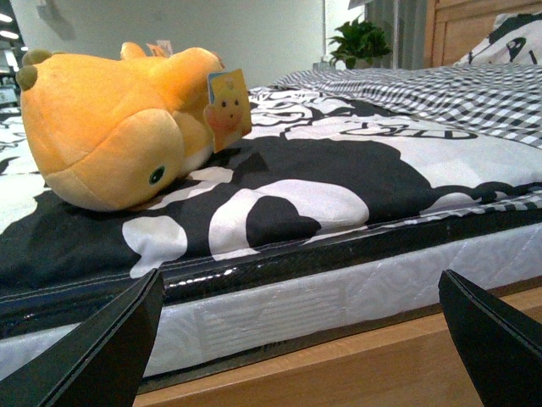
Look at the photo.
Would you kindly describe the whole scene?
An orange-yellow plush animal with a tag lies on a bed covered in black-and-white patterned bedding, with a checked fabric farther back. A green plant and part of a wooden headboard are visible in the background. Two dark gripper fingers reach in from the lower corners, in front of the mattress and the wood below it.

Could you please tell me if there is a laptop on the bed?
No, there isn't.

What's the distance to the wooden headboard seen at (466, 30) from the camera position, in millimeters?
1488 millimetres

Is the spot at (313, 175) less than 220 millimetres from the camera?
No

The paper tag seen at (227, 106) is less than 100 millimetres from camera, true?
No

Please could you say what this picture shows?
It shows a plush animal lying on a bed with black-and-white patterned bedding, seen from between two dark gripper fingers.

